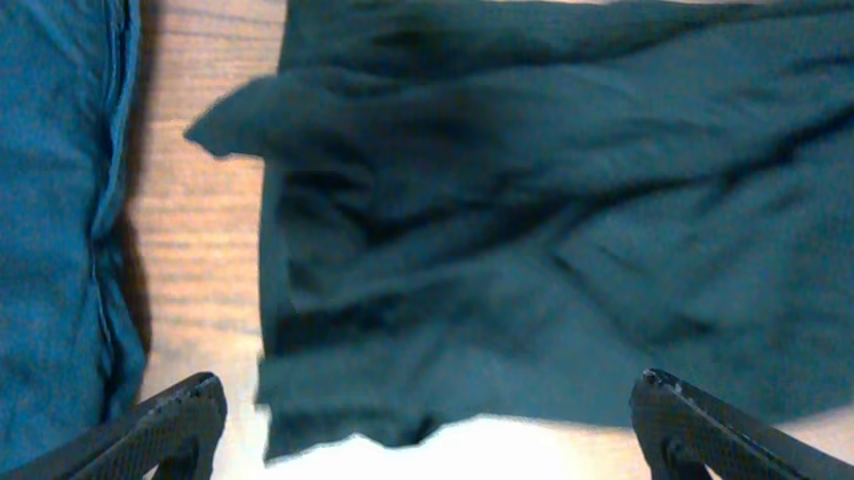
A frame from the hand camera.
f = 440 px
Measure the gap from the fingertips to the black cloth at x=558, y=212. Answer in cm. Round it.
Distance is 20 centimetres.
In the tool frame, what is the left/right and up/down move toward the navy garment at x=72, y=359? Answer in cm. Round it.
It's 17 centimetres to the left and 7 centimetres down.
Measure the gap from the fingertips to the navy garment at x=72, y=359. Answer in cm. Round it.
Distance is 20 centimetres.
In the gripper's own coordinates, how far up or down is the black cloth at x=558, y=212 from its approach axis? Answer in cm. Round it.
In the tool frame, the vertical correction needed to align with the black cloth at x=558, y=212 is 3 centimetres down.
